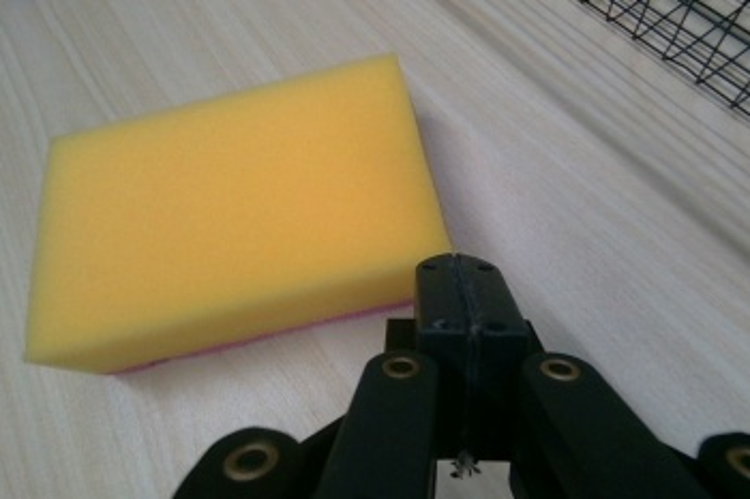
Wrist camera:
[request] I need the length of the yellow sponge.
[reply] 10.7 centimetres
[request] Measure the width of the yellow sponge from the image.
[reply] 7.1 centimetres
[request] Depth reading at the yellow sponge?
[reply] 11.9 centimetres
